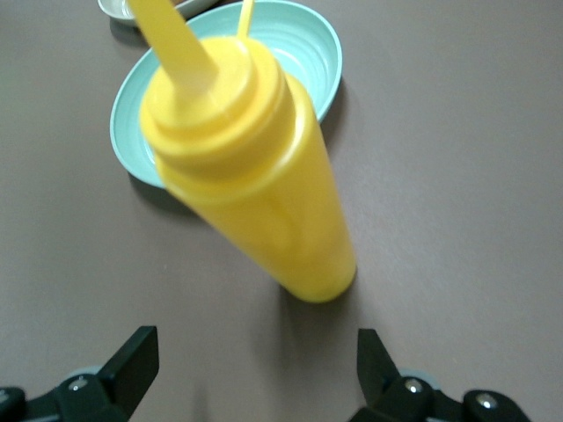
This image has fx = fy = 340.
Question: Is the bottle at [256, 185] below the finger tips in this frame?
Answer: No.

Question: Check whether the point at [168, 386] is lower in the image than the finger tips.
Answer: Yes.

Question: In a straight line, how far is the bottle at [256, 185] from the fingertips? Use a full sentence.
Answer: The bottle at [256, 185] is located 10.5 cm from the end effector's fingertips.

